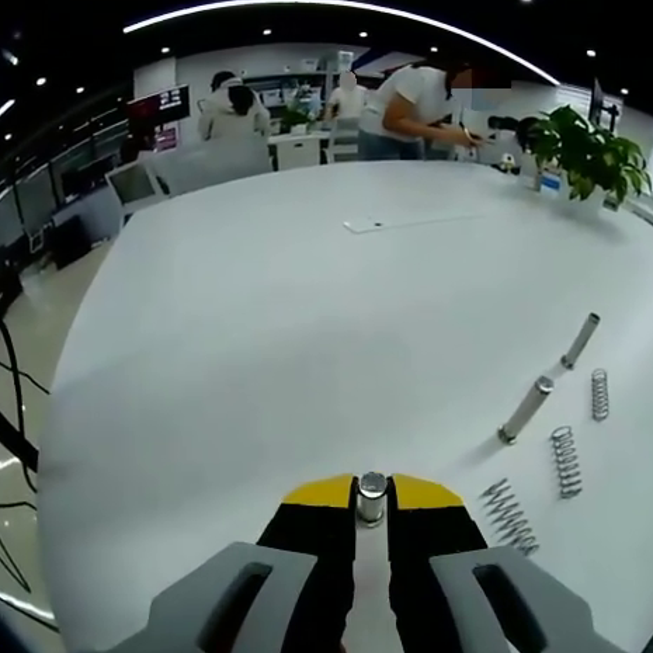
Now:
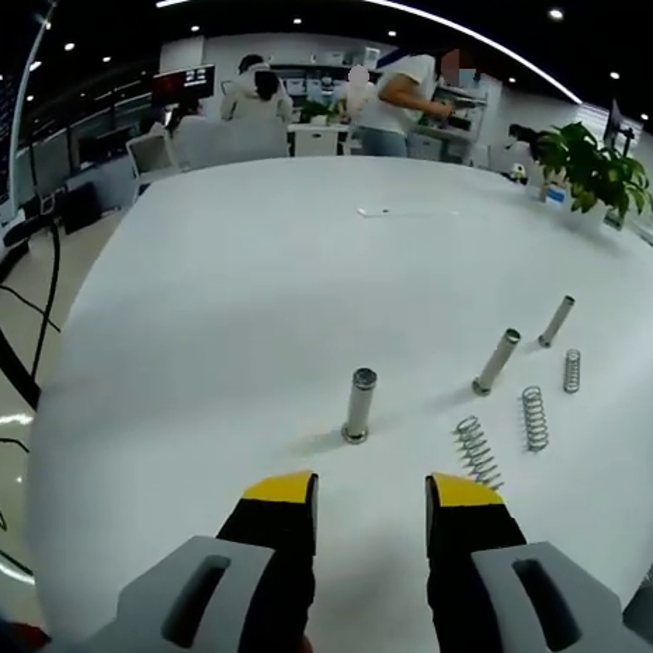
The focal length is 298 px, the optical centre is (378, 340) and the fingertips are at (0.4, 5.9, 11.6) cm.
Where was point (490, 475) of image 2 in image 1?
[524, 536]
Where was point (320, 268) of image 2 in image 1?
[315, 304]
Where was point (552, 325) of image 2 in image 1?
[576, 345]
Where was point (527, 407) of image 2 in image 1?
[557, 449]
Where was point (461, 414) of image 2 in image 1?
[489, 474]
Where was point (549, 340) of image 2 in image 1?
[573, 361]
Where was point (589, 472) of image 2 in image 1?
[621, 507]
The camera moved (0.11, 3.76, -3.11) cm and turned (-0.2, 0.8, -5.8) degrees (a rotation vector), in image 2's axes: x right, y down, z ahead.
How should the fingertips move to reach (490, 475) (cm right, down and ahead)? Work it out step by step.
Match in image 1: (524, 536)
Lens distortion: too large to triangulate
Depth ≈ 17.0 cm
Right of the camera ≈ 7.3 cm
Down from the camera ≈ 8.8 cm
From the fingertips = (right, down, depth) - fingertips = (7.3, 8.8, 17.0) - (0.4, 5.9, 11.6) = (6.9, 2.9, 5.4) cm
Between the fingers? no
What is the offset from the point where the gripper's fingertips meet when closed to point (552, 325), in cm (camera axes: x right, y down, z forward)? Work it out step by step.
Match in image 1: (576, 345)
Lens distortion: too large to triangulate
Depth ≈ 26.0 cm
Right of the camera ≈ 17.4 cm
Down from the camera ≈ -1.5 cm
From the fingertips = (right, down, depth) - fingertips = (17.4, -1.5, 26.0) - (0.4, 5.9, 11.6) = (17.0, -7.4, 14.4) cm
Between the fingers? no
